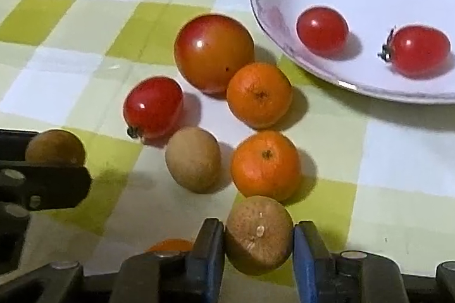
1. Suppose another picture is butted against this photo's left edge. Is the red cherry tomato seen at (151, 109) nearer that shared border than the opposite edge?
Yes.
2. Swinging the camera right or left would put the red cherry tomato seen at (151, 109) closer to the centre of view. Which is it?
Left.
